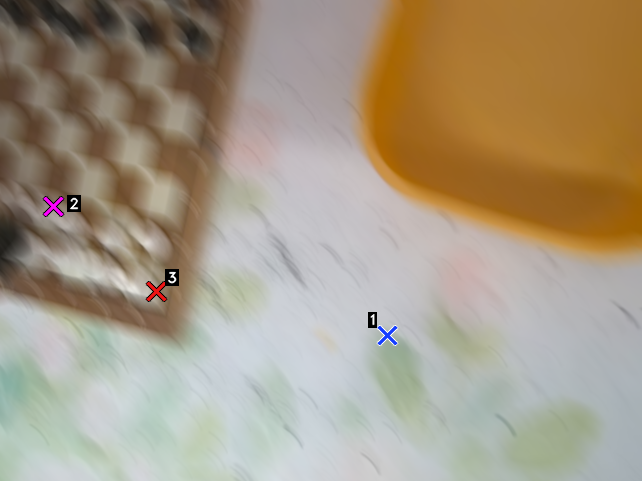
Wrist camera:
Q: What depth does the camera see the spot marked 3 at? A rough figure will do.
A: The camera sees the spot marked 3 at a depth of 34 cm.
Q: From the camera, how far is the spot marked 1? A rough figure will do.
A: The camera's distance to the spot marked 1 comes out to 34 cm.
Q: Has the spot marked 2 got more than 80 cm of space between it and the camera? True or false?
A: false
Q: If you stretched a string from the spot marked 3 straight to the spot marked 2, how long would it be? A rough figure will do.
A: The spot marked 3 and the spot marked 2 are 9 cm apart.
